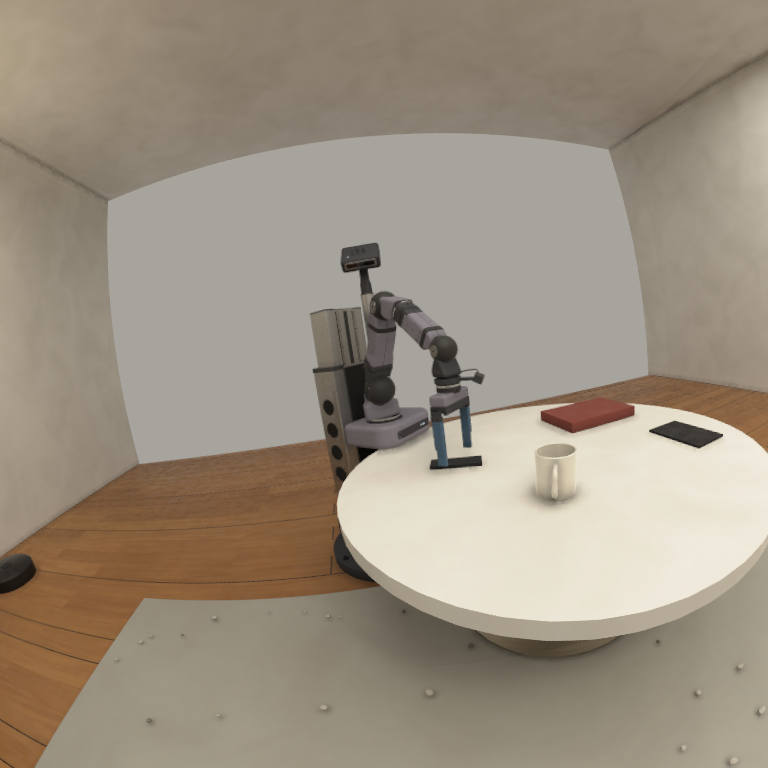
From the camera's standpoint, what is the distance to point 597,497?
609 millimetres

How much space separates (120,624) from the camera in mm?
866

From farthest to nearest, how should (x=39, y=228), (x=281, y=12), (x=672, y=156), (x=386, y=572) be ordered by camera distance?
(x=672, y=156), (x=39, y=228), (x=281, y=12), (x=386, y=572)

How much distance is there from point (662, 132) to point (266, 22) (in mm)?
3769

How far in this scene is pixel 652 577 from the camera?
0.352 metres

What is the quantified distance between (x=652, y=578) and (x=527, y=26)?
9.604 ft

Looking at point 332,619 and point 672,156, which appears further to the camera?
point 672,156

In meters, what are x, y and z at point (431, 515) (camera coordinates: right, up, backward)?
(0.096, -0.265, -0.693)

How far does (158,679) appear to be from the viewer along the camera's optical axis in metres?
0.636

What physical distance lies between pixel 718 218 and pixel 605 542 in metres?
3.643

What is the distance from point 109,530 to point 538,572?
7.595 ft

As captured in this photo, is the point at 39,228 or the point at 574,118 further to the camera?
the point at 574,118

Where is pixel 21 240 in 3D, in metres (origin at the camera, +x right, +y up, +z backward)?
(-2.723, 1.078, -1.571)

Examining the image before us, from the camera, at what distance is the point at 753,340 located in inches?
78.52

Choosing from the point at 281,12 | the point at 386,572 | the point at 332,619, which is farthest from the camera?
the point at 281,12

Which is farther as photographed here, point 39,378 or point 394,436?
point 39,378

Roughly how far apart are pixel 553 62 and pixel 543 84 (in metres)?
0.326

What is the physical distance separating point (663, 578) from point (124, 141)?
3735 mm

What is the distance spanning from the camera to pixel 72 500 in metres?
1.977

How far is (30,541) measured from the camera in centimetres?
136.9

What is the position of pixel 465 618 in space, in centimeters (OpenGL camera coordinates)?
(11.1, -32.1, -41.4)

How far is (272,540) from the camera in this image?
152.2 centimetres

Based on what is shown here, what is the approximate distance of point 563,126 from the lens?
2800mm
